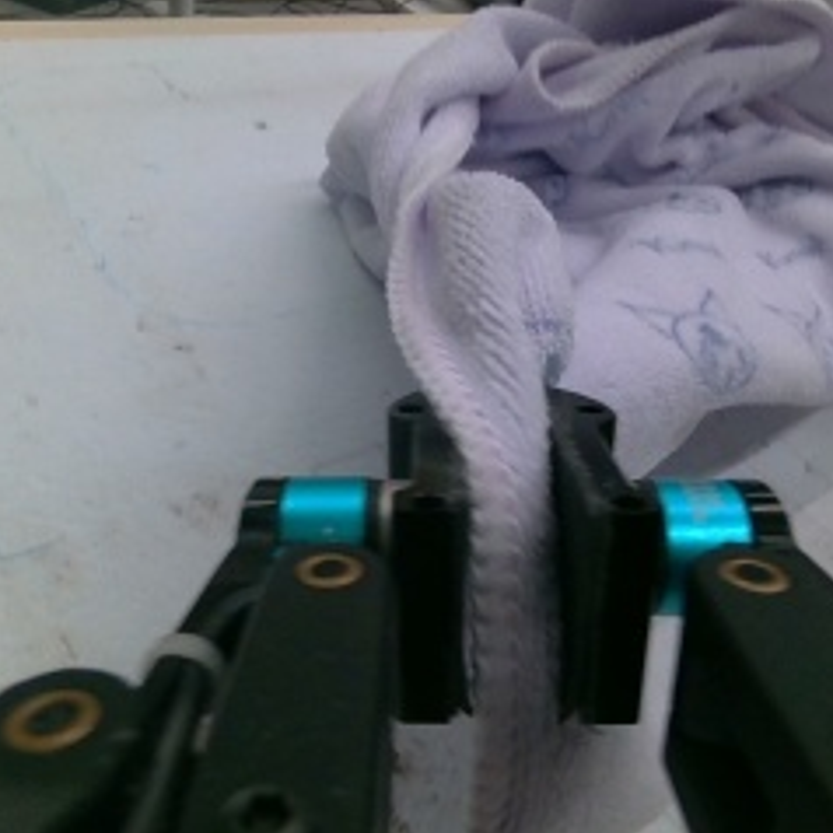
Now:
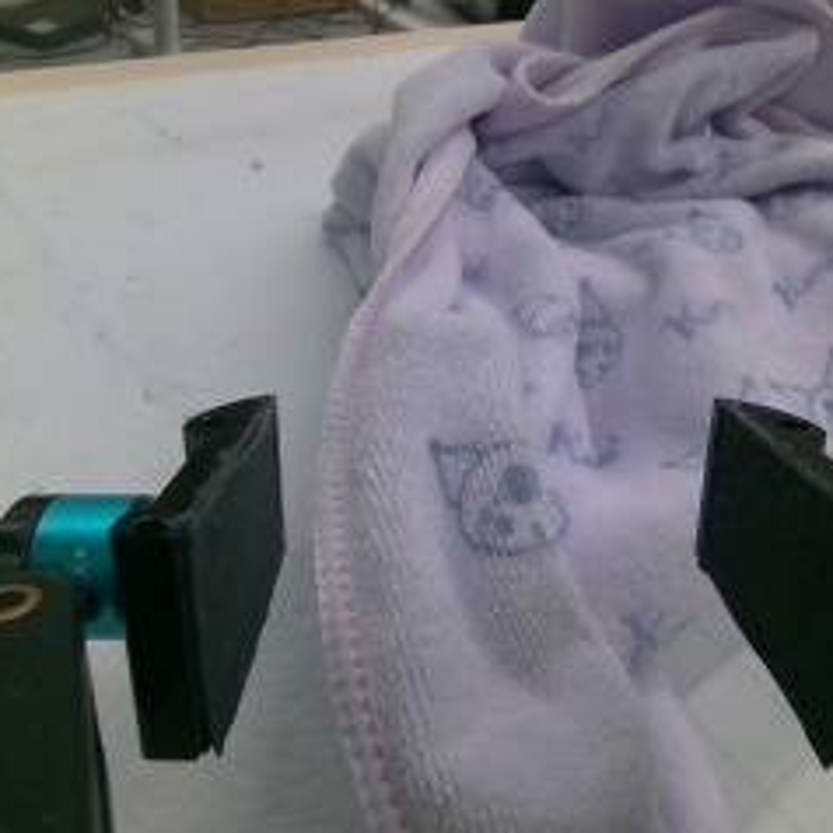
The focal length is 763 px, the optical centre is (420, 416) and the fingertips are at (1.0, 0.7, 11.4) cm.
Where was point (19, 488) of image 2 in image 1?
[14, 398]
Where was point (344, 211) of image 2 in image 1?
[337, 177]
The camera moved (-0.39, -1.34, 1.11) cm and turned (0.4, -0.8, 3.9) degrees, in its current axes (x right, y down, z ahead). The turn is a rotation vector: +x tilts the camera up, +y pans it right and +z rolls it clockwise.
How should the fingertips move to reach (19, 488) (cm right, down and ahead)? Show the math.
Same point in image 1: (14, 398)
Lens distortion: small
Without the rotation = (14, 398) rotated by (-0.4, 0.8, -3.9) degrees = (27, 431)
Disparity in y = 431 - 488 = -57 px
Pixels from centre = 431 - 416 = 15 px
Depth = (focal length · move down - pixels from centre · move ahead) / disparity = (763 · (-1.34) - 15 · 1.11) / (-57) = (-1022.42 - 16.65) / (-57) = -1039.07 / (-57) = 18.2 cm
Right of the camera = (x - centre x) · depth / focal length = (19 - 420) · 18.2 / 763 = -9.6 cm
Down from the camera = (y - centre y) · depth / focal length = (488 - 416) · 18.2 / 763 = 1.7 cm
From the fingertips = (right, down, depth) - fingertips = (-9.6, 1.7, 18.2) - (1.0, 0.7, 11.4) = (-10.6, 1.0, 6.8) cm
Between the fingers? no
